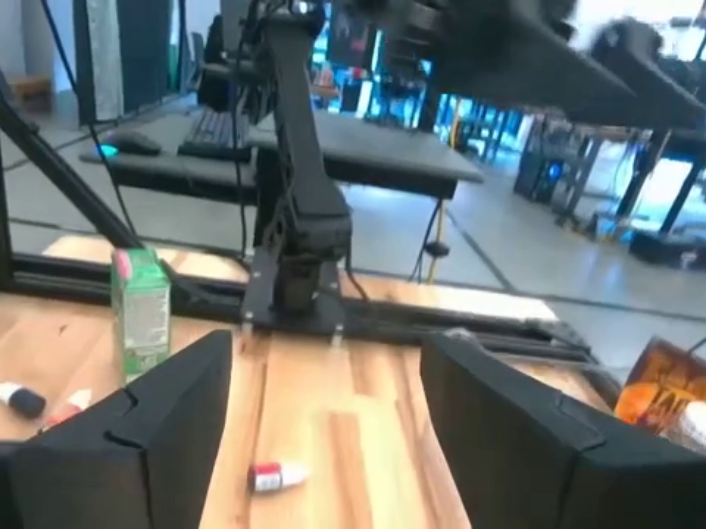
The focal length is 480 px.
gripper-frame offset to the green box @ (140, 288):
Left by 13.6 cm, down by 9.9 cm, forward by 26.5 cm.
